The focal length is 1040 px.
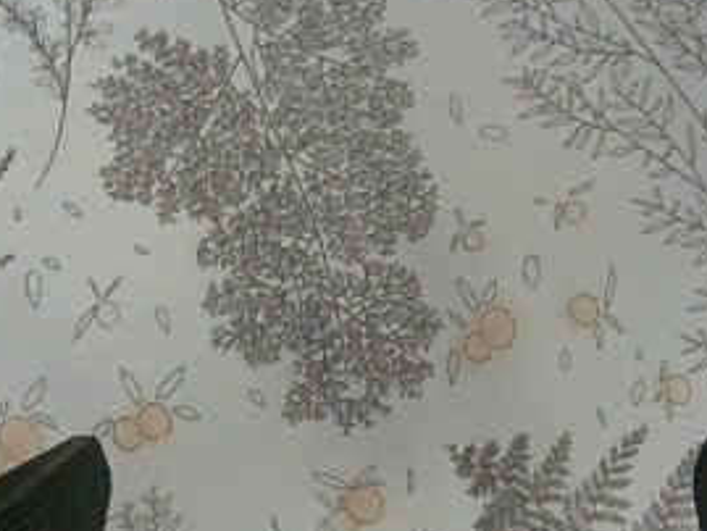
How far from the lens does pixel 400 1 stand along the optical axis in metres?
0.282

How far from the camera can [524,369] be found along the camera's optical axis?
27.7 cm

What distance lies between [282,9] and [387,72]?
3.3 cm

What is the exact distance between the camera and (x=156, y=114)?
283mm

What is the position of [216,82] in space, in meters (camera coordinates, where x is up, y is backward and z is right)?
(0.049, -0.282, -0.036)

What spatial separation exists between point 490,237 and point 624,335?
4.5cm

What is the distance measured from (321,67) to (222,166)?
0.124 ft

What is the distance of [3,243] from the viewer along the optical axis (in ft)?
0.928

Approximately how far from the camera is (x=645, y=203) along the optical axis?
0.278 metres

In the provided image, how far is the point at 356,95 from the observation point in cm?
28.1

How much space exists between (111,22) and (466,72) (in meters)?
0.096

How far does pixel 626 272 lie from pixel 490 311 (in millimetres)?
39

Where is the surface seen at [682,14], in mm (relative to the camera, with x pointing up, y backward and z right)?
(68, -279, 89)

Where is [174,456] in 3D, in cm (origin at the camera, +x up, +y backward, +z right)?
(-5.2, -27.9, -4.8)

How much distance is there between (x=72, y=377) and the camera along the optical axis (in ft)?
0.922

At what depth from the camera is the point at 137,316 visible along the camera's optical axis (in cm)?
28.1

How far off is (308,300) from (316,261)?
11 mm

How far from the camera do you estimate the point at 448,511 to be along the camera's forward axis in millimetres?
277
